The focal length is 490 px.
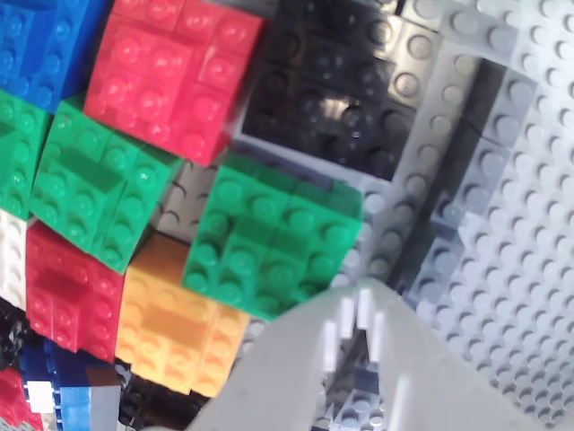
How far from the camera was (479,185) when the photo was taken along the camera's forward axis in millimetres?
94

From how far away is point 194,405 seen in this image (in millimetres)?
123

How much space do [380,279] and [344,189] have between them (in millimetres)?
28

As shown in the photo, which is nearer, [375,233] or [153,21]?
[153,21]

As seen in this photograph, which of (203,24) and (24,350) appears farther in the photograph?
(24,350)

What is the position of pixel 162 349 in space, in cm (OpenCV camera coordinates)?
(-3.3, 3.6, 10.5)

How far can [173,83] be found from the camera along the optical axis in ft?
0.286

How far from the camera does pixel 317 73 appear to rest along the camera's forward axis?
8.5cm

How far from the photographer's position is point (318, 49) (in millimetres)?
83

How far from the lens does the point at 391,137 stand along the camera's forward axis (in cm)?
9.1

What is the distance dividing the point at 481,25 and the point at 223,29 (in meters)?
0.049

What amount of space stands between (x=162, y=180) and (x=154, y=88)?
21 mm

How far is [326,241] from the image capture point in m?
0.100

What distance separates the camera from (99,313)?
0.360 feet

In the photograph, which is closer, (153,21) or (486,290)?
(153,21)

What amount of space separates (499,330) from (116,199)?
0.358 ft

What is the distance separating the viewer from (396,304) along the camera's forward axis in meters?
0.094

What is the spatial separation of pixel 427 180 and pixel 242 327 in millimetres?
56

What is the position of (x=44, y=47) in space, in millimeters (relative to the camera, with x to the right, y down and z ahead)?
(-56, -32, 88)

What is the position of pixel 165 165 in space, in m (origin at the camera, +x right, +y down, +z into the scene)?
(-0.028, -0.006, 0.098)

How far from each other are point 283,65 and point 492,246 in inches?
2.81
